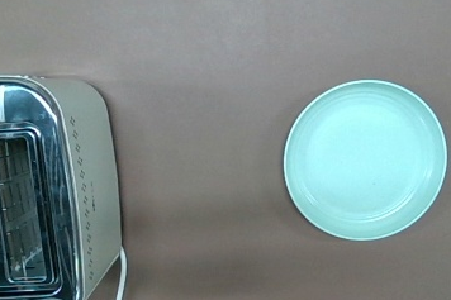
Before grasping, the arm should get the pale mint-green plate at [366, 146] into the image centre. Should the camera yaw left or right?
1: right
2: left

1

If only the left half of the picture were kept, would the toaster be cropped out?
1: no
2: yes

1

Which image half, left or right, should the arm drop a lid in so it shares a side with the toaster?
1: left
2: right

1

